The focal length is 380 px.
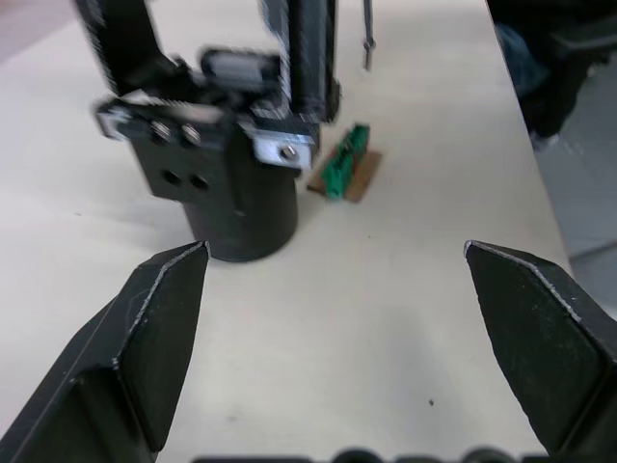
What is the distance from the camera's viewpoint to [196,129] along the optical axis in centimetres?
11.1

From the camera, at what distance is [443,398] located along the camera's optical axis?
0.396 feet

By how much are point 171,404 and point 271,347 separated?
64 millimetres

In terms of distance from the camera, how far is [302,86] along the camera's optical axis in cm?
11.3

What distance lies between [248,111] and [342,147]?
0.247ft

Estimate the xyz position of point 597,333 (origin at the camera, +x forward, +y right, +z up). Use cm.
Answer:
(6.1, 4.6, -1.7)

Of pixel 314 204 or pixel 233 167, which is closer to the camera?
pixel 233 167

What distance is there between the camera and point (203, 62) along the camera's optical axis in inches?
5.72

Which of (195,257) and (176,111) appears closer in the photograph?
(195,257)

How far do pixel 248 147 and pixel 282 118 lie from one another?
14 mm

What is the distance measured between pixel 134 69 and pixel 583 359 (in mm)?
147

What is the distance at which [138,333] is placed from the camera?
0.063m

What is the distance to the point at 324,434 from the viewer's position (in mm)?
116

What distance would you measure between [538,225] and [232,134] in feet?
0.459

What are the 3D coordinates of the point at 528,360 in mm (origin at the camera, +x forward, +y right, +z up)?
(76, 44, -27)

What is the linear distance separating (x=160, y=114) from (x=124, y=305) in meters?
0.073

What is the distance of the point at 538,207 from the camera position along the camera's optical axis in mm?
176

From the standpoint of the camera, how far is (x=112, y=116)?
0.419 ft

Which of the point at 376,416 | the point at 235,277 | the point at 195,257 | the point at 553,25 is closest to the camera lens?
the point at 195,257

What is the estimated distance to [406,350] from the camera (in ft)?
0.436

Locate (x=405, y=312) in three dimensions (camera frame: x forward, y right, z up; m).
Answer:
(0.143, 0.036, -0.032)

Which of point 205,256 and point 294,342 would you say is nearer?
point 205,256

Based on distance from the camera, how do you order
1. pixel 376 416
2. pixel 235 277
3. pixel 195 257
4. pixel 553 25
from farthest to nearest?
pixel 553 25
pixel 235 277
pixel 376 416
pixel 195 257
